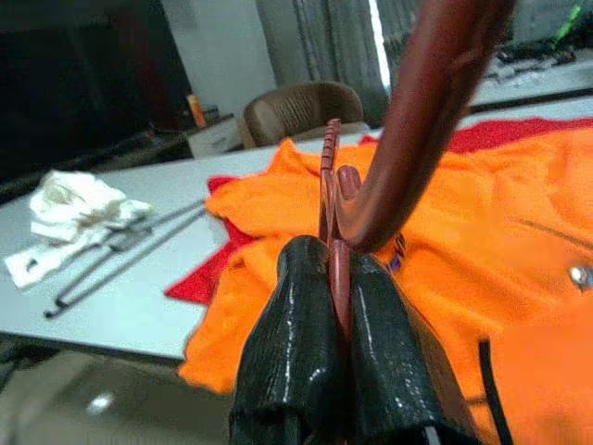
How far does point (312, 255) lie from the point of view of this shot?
Looks like 8.1 centimeters.
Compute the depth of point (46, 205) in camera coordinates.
67.0 centimeters or so.
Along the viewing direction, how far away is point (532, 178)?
About 29.4 centimeters.
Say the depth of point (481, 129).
63.8 centimeters, roughly.
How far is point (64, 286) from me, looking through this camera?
Approximately 53.4 centimeters.
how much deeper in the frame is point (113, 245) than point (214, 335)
Looks like 31.6 centimeters.
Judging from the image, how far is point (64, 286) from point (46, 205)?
Roughly 21.7 centimeters in a straight line.
